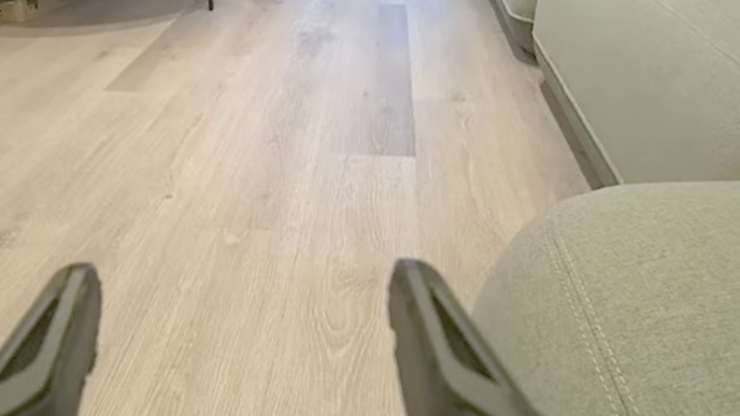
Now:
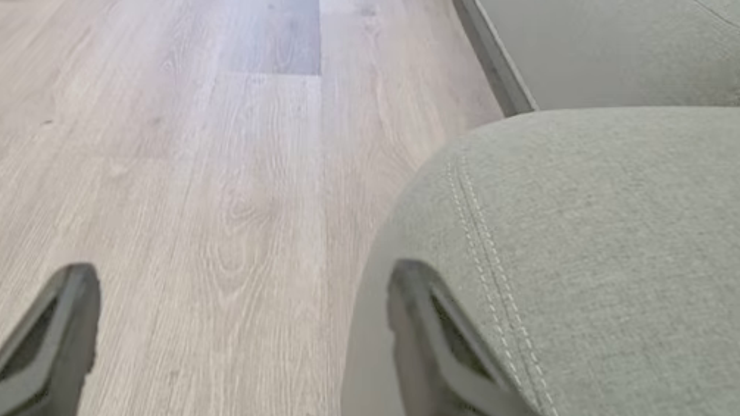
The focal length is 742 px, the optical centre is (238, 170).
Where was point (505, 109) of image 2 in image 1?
[593, 186]
